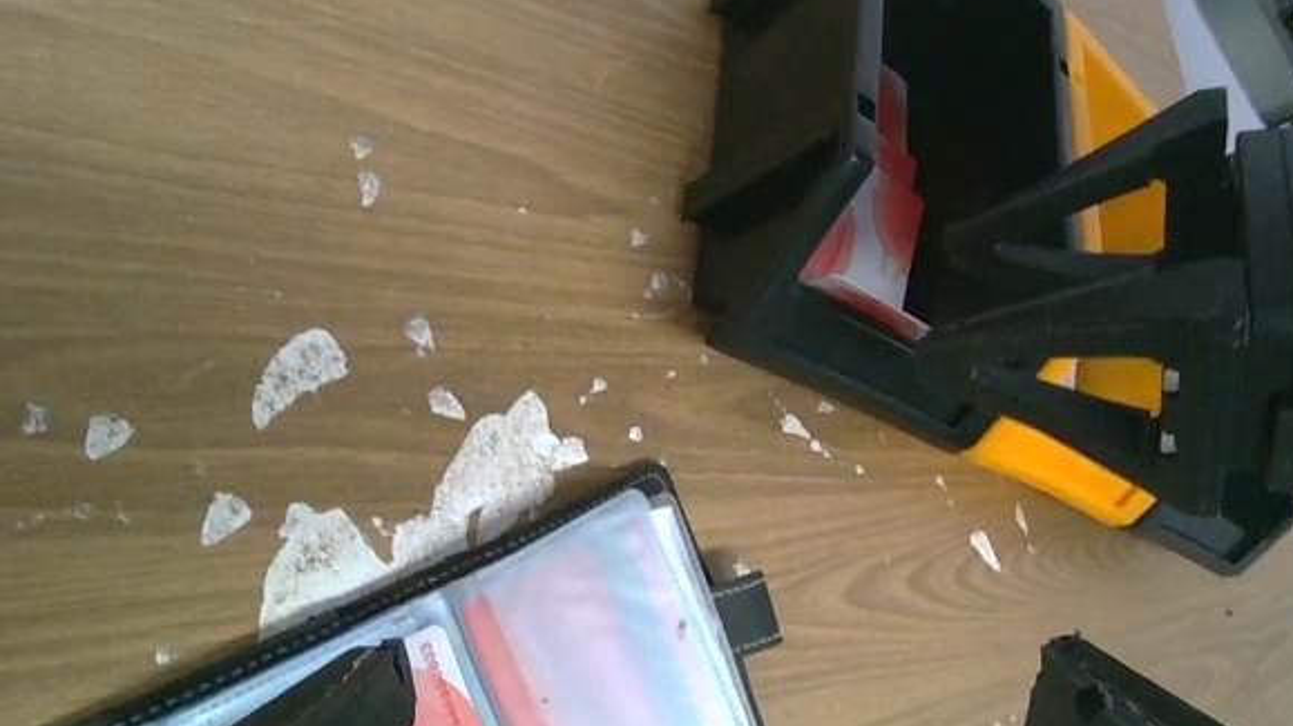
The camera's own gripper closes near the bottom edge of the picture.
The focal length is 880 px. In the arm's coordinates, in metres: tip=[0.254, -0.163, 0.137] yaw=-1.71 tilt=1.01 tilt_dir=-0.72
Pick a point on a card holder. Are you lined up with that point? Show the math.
Card holder: pixel (604, 642)
Spot straight below the gripper: (323, 699)
Error right in the image: about 0.062 m
Error up in the image: about 0.013 m
Image right, in the arm's axes = (cos(yaw), sin(yaw)) = (cos(-1.71), sin(-1.71)) = (-0.139, -0.990)
Image up, in the arm's axes = (-sin(yaw), cos(yaw)) = (0.990, -0.139)
Move = error right * image right + error up * image up = 0.062 * (-0.139, -0.990) + 0.013 * (0.990, -0.139) = (0.004, -0.063) m
Goal = tip + move = (0.254, -0.163) + (0.004, -0.063) = (0.258, -0.226) m
Distance to move = sqrt(0.004^2 + (-0.063)^2) = 0.063 m
Lined up (within 0.02 m)? 0.063 >= 0.02, so no
